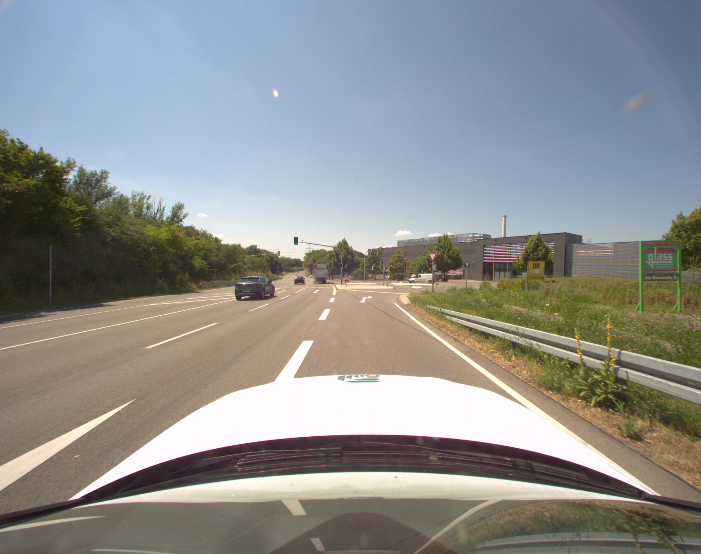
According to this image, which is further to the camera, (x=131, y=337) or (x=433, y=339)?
(x=131, y=337)

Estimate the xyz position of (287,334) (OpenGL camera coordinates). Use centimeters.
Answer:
(-179, -152, -688)

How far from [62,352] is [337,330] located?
5.79m

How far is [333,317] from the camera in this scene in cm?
943

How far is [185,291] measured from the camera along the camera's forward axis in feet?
90.9

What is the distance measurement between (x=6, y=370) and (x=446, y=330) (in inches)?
344

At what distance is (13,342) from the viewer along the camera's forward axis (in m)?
6.40

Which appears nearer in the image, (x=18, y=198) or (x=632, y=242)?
(x=18, y=198)

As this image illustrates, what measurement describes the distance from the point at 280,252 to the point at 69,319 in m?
48.0

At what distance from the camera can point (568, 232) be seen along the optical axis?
57.3 metres

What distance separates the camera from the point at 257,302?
1576 cm

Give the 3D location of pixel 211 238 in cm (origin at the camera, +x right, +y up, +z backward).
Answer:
(-3328, 845, -6078)

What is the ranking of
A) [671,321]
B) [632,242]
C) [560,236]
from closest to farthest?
[671,321]
[632,242]
[560,236]

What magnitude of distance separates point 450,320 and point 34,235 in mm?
23994

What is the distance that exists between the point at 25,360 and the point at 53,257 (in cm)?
1512

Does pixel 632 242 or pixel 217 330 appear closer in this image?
pixel 217 330

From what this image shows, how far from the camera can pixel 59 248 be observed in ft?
57.1

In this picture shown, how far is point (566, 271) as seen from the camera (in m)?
57.8

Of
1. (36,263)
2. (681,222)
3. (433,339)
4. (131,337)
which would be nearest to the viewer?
(433,339)

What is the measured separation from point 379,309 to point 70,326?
10709mm

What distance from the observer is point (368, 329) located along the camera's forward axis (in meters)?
7.34

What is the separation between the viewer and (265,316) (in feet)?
33.1

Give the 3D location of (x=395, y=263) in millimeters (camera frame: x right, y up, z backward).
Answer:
(9288, 2774, -61227)
